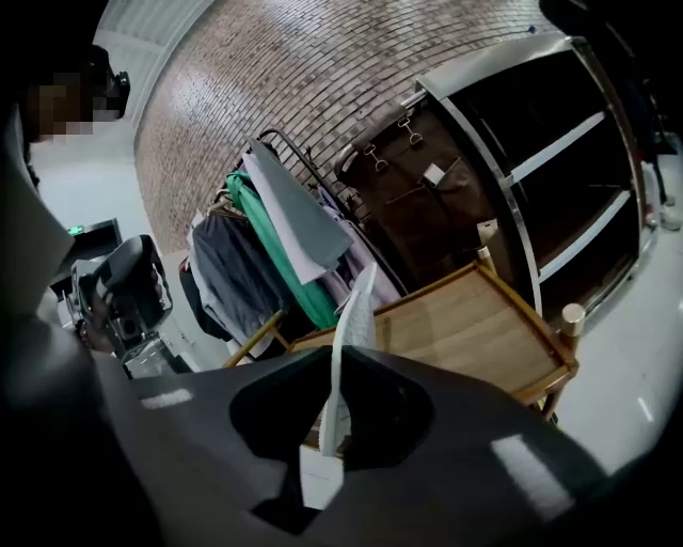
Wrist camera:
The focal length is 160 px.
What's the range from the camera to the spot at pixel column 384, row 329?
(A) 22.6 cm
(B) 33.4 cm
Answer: B
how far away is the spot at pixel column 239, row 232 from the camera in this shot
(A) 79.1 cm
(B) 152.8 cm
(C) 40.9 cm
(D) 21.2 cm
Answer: A
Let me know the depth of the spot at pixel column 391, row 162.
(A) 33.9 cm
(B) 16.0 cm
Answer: A
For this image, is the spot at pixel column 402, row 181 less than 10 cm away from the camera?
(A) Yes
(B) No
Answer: B
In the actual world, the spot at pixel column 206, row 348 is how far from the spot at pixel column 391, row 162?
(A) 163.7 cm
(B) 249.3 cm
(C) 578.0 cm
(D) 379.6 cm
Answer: A
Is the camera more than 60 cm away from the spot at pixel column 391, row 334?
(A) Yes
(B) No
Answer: B
